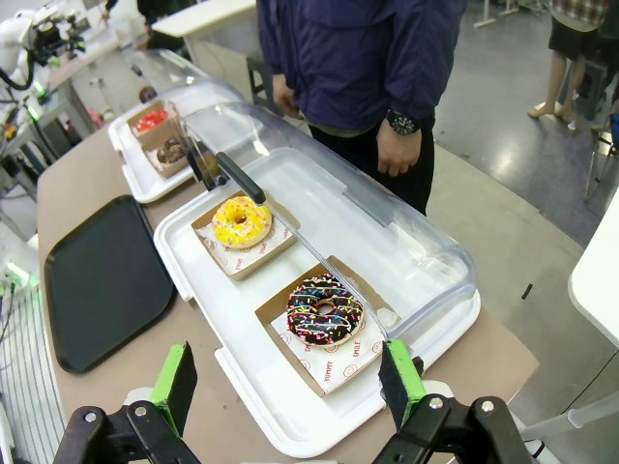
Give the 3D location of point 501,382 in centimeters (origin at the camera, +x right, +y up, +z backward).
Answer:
(23.6, -16.7, -35.5)

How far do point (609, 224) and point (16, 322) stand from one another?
151.7 centimetres

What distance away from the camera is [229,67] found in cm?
150.2

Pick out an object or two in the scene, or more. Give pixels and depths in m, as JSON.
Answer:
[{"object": "sprinkled donut", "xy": [326, 311], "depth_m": 0.425}]

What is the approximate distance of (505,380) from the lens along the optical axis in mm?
354

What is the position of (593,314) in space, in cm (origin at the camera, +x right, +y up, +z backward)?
(35.1, -8.7, -31.9)

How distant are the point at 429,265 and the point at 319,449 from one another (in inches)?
10.27

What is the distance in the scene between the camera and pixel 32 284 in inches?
37.24

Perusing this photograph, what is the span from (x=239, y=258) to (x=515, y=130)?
181.4 cm

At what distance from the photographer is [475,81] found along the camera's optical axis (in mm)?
2020

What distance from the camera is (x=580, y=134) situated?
1453 mm

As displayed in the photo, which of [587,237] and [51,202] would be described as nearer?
[51,202]

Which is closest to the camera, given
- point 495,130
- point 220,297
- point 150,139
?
point 220,297

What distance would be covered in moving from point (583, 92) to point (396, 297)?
2.235 meters

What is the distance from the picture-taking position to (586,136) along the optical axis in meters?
1.431

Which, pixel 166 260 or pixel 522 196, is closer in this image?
pixel 166 260

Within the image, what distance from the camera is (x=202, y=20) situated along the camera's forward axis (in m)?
1.079

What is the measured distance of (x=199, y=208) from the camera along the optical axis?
0.577m
